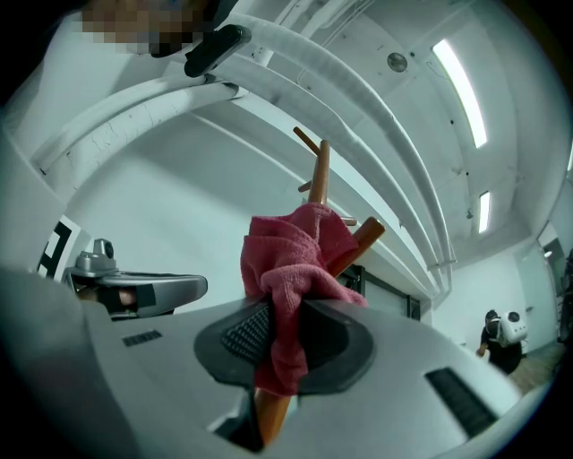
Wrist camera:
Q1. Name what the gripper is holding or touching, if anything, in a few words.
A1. a bunched pink cloth

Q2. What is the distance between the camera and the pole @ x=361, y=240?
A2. 4.4 inches

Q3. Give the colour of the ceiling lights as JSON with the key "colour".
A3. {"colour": "white"}

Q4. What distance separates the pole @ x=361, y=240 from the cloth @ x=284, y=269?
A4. 2.9 inches

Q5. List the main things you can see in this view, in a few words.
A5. cloth, wooden poles, white curved bars, gripper, ceiling lights

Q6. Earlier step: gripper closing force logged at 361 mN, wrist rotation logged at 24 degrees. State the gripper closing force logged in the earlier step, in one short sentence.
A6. The gripper closing force was logged at 361 mN.

